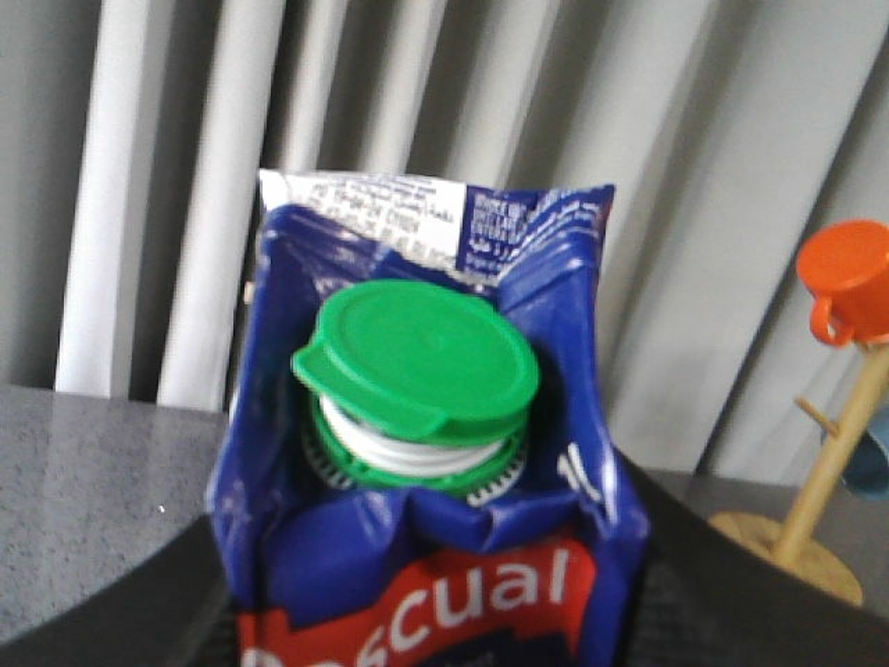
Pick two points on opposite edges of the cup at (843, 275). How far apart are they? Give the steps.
Actual span ≈ 9.2 cm
Endpoints: (843, 223), (843, 345)
Apparent span = 345 - 223 = 122 px
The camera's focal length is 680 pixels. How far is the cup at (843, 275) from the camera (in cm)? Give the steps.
Distance from the camera = focal length · actual span / apparent span = 680 · 9.2 / 122 = 51.3 cm
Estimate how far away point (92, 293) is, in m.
0.558
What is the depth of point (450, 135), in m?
0.586
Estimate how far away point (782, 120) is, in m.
0.613
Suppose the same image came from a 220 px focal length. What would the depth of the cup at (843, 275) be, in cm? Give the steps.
Distance from the camera = focal length · actual span / apparent span = 220 · 9.2 / 122 = 16.6 cm
